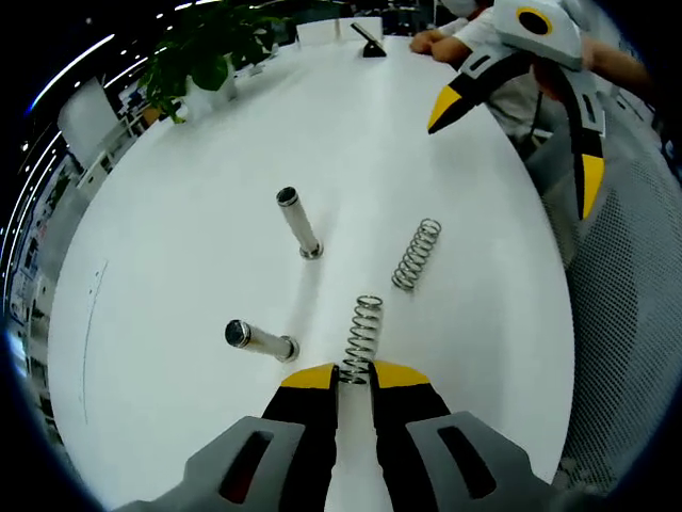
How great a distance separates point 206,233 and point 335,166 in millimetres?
143

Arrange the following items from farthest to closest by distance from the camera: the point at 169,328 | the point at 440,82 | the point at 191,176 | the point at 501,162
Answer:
the point at 440,82
the point at 191,176
the point at 501,162
the point at 169,328

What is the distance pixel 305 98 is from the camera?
315mm

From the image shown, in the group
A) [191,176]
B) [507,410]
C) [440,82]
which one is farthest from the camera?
[440,82]

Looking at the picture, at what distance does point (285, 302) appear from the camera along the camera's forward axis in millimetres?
148

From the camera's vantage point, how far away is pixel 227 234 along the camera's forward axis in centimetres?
18.3

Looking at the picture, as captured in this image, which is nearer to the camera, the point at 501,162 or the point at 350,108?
the point at 501,162

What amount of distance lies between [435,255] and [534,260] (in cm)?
9.2

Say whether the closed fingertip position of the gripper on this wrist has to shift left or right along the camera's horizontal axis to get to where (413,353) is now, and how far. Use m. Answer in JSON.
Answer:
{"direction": "right", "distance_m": 0.035}

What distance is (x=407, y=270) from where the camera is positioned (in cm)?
14.1

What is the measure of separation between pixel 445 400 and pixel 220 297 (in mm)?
175

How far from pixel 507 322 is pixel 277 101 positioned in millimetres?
457

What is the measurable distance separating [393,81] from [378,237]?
0.371m

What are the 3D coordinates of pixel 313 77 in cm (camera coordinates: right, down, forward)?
(-8.3, -41.2, 38.7)

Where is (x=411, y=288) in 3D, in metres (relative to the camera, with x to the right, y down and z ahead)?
(0.040, 0.019, 0.142)

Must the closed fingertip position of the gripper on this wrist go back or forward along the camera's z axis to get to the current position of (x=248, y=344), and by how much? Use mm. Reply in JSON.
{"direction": "back", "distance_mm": 33}

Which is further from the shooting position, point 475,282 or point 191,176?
point 191,176

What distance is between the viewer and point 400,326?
13.3 centimetres

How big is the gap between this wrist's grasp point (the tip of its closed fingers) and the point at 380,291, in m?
0.050

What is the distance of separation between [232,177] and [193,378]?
21.0cm

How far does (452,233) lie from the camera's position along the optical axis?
16.1cm

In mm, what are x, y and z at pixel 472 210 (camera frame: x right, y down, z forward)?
(104, -41, 169)

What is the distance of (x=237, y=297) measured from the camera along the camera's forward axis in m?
0.153

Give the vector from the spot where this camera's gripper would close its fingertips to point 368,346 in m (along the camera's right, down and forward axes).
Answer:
(0.007, -0.006, 0.014)

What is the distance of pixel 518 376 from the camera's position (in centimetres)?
10.5

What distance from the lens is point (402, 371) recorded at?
9.2 cm
